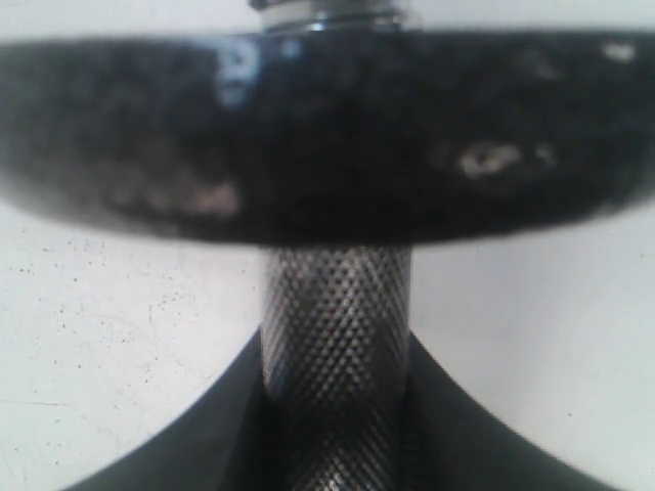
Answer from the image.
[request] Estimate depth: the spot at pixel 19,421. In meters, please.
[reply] Around 0.162 meters.
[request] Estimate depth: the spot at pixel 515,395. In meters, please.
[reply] Around 0.154 meters.
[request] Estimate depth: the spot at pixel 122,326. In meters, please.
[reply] Around 0.156 meters.
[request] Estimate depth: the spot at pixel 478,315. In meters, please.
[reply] Around 0.153 meters.
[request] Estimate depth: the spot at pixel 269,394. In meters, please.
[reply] Around 0.085 meters.
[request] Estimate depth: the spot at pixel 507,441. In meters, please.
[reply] Around 0.070 meters.
